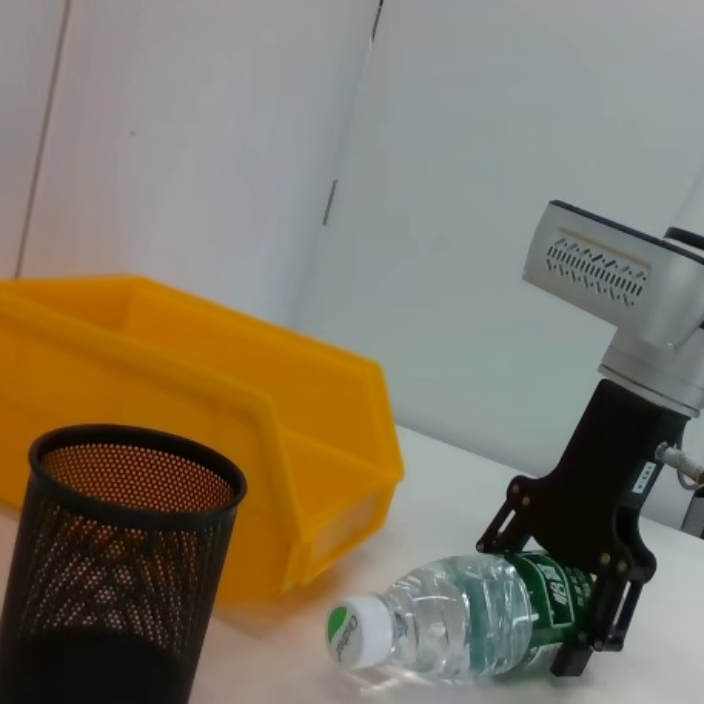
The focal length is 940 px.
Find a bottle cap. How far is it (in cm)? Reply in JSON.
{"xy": [359, 623], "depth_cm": 43.5}
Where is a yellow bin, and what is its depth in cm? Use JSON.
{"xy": [90, 350], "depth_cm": 47.4}
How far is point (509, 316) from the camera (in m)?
0.861
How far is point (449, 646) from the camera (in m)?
0.447
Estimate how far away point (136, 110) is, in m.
0.573
